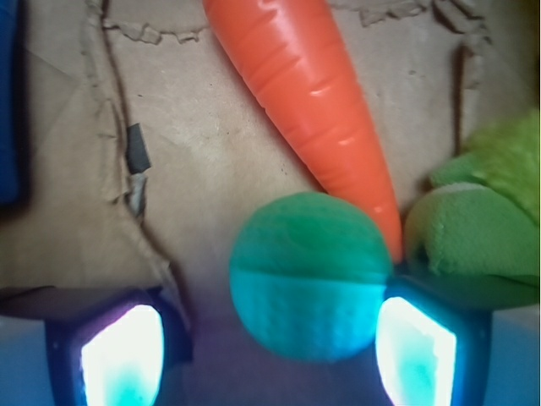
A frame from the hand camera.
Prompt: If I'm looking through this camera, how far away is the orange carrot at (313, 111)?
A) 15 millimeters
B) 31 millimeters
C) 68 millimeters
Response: C) 68 millimeters

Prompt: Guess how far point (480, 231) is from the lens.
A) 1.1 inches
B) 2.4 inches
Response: B) 2.4 inches

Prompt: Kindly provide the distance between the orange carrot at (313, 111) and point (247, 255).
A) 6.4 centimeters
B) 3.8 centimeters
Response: B) 3.8 centimeters

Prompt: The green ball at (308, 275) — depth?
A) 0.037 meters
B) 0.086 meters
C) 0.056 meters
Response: C) 0.056 meters

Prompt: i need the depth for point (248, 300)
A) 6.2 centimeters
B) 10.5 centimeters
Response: A) 6.2 centimeters

